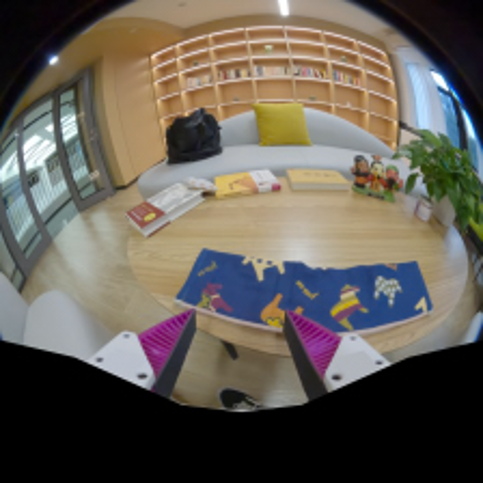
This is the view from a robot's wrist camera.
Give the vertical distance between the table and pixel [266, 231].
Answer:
Its height is 0 mm.
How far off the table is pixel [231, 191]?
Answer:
It's 21 mm up.
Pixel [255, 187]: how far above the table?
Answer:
It's 22 mm up.
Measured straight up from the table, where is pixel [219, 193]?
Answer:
Its height is 20 mm.
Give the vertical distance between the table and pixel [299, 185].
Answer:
Its height is 16 mm.
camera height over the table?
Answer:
It's 258 mm up.
